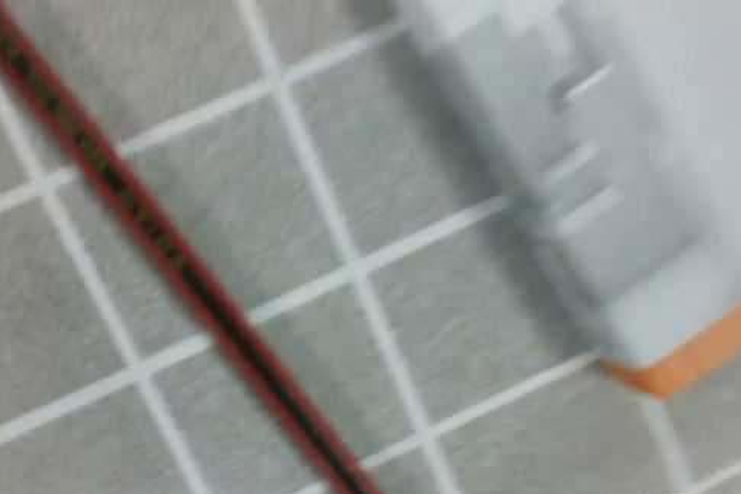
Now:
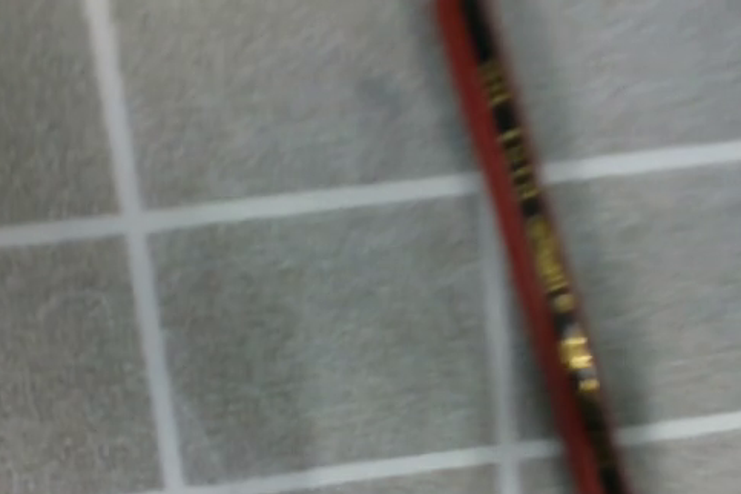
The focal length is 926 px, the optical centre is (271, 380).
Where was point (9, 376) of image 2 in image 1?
out of view
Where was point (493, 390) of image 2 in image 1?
[14, 139]
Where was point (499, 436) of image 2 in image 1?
[34, 174]
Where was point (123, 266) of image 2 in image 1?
out of view
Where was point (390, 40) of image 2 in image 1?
out of view
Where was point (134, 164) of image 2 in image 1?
out of view
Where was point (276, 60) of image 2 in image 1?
out of view
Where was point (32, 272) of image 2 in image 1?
out of view
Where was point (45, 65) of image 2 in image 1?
out of view
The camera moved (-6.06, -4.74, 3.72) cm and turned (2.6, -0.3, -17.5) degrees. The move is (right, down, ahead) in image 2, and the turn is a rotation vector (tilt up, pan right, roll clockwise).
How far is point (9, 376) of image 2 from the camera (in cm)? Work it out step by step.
Match in image 1: out of view, so can't triangulate
Depth by eye ≈ 12.2 cm
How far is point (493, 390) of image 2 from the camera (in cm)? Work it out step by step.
Match in image 1: (14, 139)
Lens distortion: small
Without the rotation = (14, 139) rotated by (-2.6, 0.3, 17.5) degrees = (99, 119)
Shift in x = 99 - 493 = -394 px
Pixels from centre = 99 - 271 = -172 px
Depth = (focal length · move right - pixels from centre · move ahead) / shift = (926 · (-6.06) - (-172) · 3.72) / (-394) = (-5611.56 - (-639.84)) / (-394) = -4971.72 / (-394) = 12.6 cm
